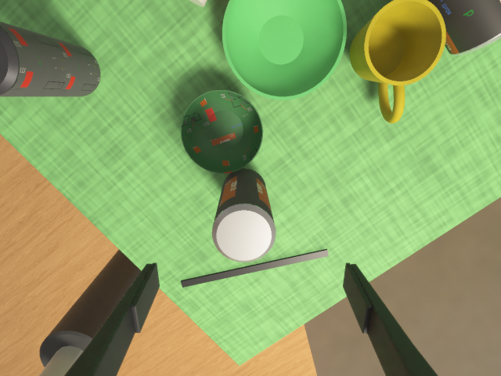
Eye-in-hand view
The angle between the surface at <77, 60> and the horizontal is 90 degrees.
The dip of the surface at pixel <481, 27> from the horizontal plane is 43 degrees.
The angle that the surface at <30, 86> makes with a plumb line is 0 degrees.
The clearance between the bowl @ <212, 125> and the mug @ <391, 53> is 11.1 centimeters.
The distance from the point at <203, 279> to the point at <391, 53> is 35.1 centimeters.
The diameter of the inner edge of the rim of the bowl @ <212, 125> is 8.5 centimeters.
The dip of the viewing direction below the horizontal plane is 73 degrees.
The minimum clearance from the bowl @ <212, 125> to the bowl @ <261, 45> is 0.9 centimeters.
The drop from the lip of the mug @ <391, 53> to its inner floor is 5.5 centimeters.
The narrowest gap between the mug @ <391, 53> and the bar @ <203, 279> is 17.4 centimeters.
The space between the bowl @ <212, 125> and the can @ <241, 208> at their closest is 0.5 centimeters.
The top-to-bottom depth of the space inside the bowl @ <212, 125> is 3.4 centimeters.
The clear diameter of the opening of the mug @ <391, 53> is 6.6 centimeters.
